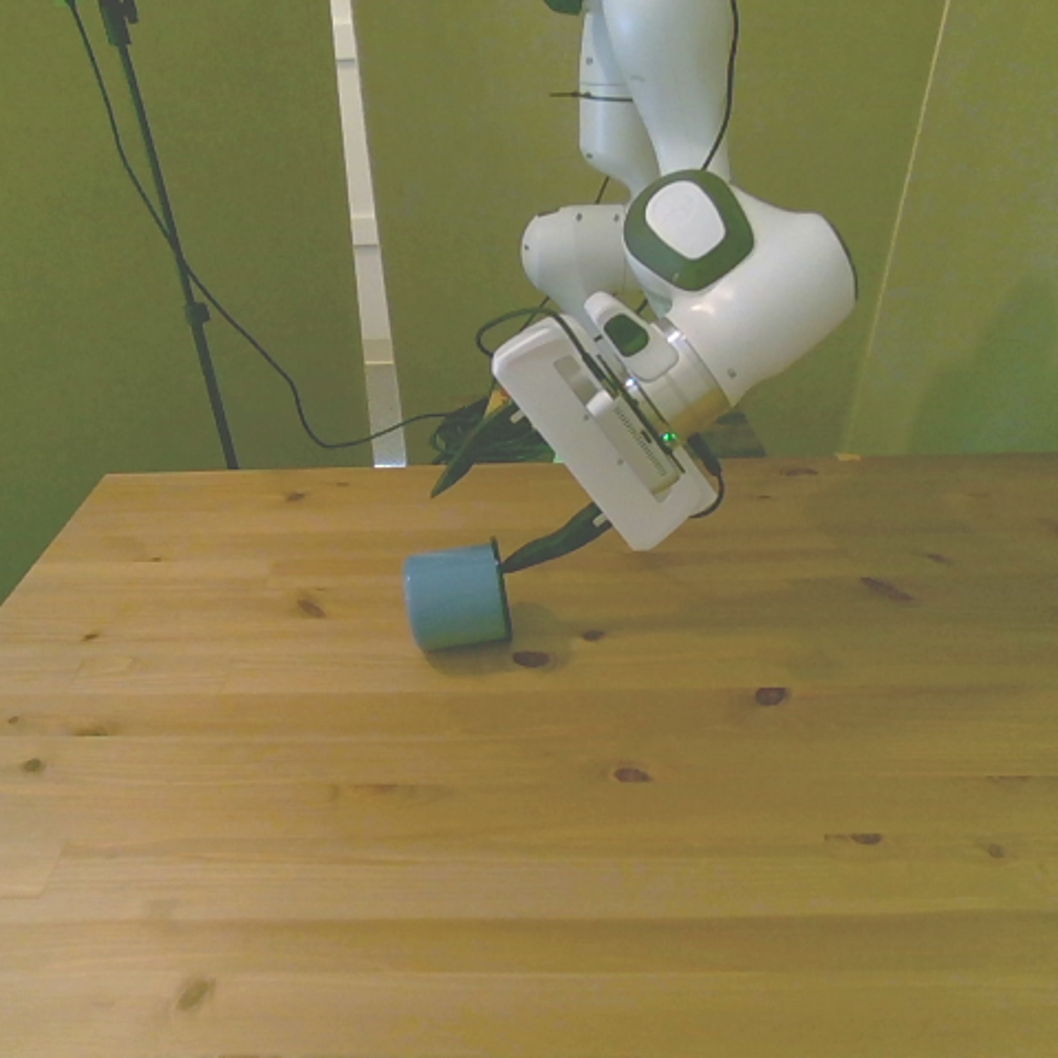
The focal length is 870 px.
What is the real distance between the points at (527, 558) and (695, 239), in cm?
27.2
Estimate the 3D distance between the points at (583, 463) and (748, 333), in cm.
15.2
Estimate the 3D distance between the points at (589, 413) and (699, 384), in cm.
8.3
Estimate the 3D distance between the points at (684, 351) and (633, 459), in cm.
9.3
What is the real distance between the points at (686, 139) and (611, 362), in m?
0.278
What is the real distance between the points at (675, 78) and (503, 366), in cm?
31.5
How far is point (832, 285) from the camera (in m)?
0.599
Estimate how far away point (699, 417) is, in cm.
63.6
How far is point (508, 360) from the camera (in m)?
0.636
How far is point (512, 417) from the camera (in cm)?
66.0
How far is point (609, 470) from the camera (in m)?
0.670
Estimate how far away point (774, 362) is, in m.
0.624
